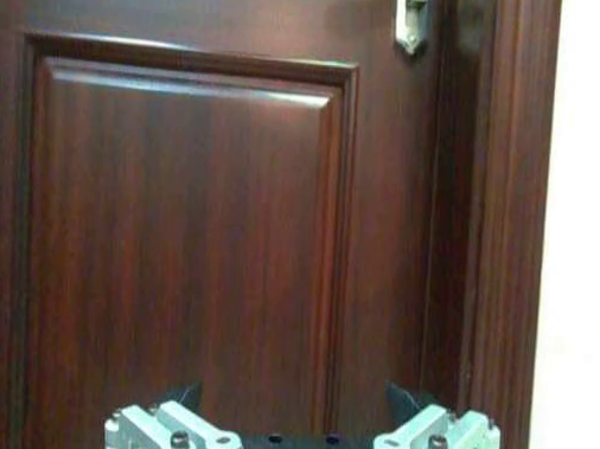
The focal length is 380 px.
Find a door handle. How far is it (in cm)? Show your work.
Pixel: (414, 31)
Endpoints: (395, 14), (428, 15)
Span in pixels = √((428 − 395)² + (15 − 14)²) = 33 px
Real span ≈ 4.4 cm
Distance = focal length × real span / span in pixels = 380 × 4.4 / 33 = 50.7 cm
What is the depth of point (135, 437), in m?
0.14
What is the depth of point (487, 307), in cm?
42.4
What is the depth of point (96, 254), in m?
0.50
